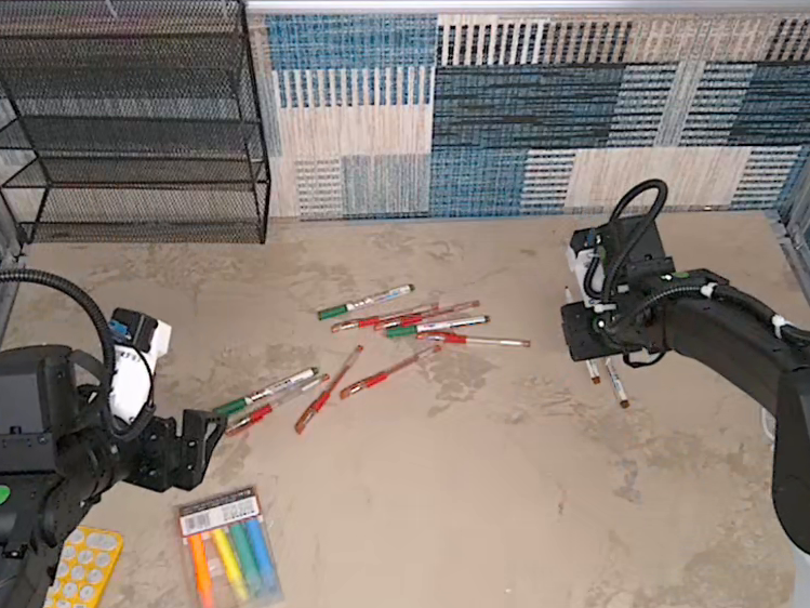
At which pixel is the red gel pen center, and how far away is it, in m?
(411, 360), 1.075 m
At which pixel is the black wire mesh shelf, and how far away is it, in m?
(111, 118), 1.116 m
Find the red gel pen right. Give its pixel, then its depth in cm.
(443, 339), 108.1 cm
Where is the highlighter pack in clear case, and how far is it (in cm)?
(230, 555), 89.5 cm
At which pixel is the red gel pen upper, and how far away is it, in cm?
(337, 327), 110.0 cm
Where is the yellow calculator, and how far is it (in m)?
(84, 568), 0.892 m
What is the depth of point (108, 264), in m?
1.186
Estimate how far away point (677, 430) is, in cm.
100.1
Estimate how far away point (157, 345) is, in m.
0.695
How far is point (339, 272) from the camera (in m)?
1.170
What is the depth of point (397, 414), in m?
1.023
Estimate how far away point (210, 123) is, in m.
1.136
